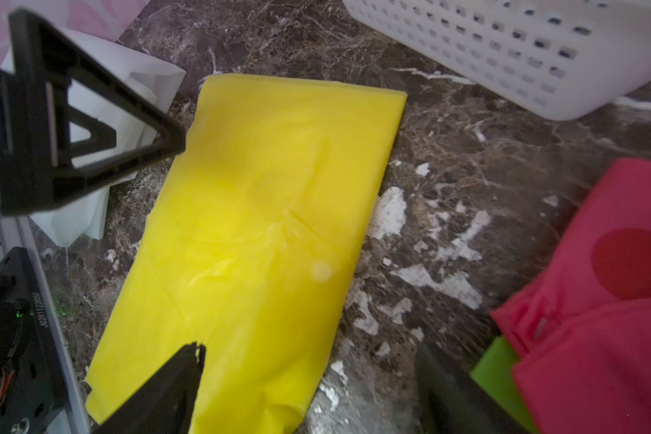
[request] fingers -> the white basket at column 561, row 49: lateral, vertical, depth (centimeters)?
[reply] 11.4 cm to the right, 9.8 cm up and 7.0 cm forward, gripper frame.
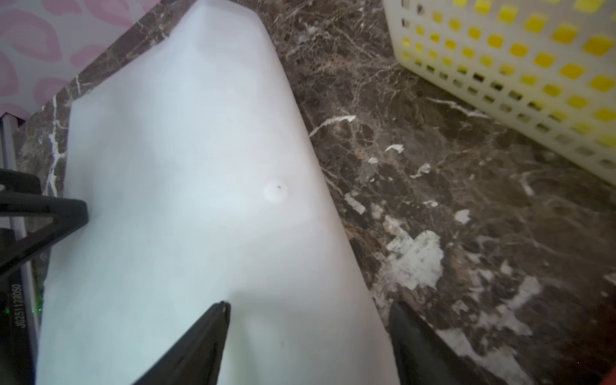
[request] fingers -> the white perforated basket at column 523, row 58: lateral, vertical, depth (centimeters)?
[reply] 10.4 cm to the right, 9.6 cm up and 5.7 cm forward, gripper frame.
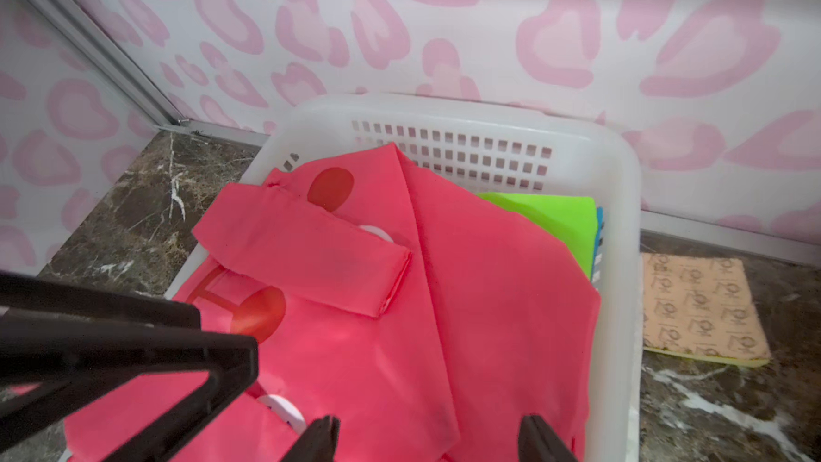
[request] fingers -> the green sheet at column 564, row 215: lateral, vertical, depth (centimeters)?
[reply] 8.2 cm to the right, 2.9 cm up and 10.9 cm forward, gripper frame.
